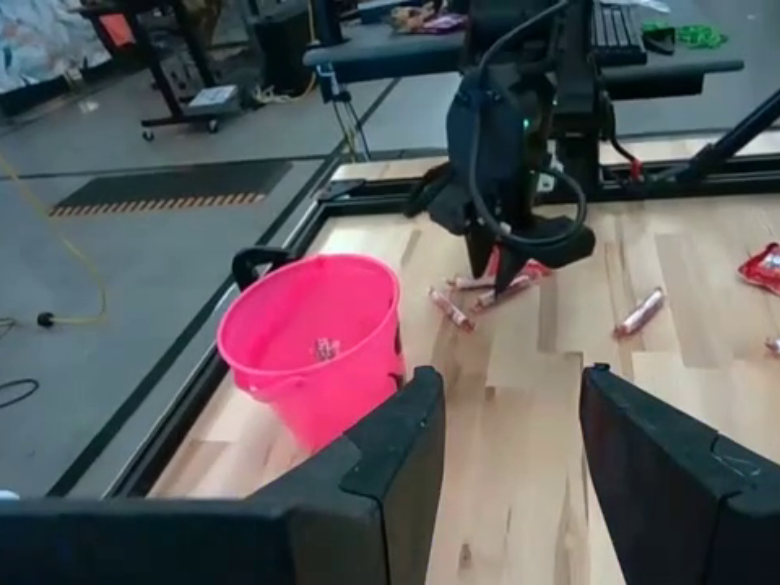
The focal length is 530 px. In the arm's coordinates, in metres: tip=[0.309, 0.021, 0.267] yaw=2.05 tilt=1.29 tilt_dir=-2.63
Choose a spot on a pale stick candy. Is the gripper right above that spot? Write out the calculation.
Pale stick candy: at (650, 306)
Spot straight below the gripper: below the picture
Error right in the picture ~ 0.140 m
Error up in the picture ~ 0.339 m
Picture right, in the arm's axes = (cos(yaw), sin(yaw)) = (cos(2.05), sin(2.05)) = (-0.461, 0.887)
Picture up, in the arm's axes = (-sin(yaw), cos(yaw)) = (-0.887, -0.461)
Move = error right * picture right + error up * picture up = 0.140 * (-0.461, 0.887) + 0.339 * (-0.887, -0.461) = (-0.365, -0.032) m
Target = tip + move = (0.309, 0.021) + (-0.365, -0.032) = (-0.056, -0.011) m
Distance to move = sqrt((-0.365)**2 + (-0.032)**2) = 0.366 m
Lined up (within 0.02 m)? 0.366 >= 0.02, so no
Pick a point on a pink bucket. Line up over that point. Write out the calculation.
Pink bucket: at (307, 335)
Spot straight below the gripper: below the picture
Error right in the picture ~ -0.191 m
Error up in the picture ~ 0.304 m
Picture right, in the arm's axes = (cos(yaw), sin(yaw)) = (cos(2.05), sin(2.05)) = (-0.461, 0.887)
Picture up, in the arm's axes = (-sin(yaw), cos(yaw)) = (-0.887, -0.461)
Move = error right * picture right + error up * picture up = -0.191 * (-0.461, 0.887) + 0.304 * (-0.887, -0.461) = (-0.182, -0.310) m
Target = tip + move = (0.309, 0.021) + (-0.182, -0.310) = (0.127, -0.289) m
Distance to move = sqrt((-0.182)**2 + (-0.310)**2) = 0.359 m
Lined up before the move (within 0.02 m)? 0.359 >= 0.02, so no
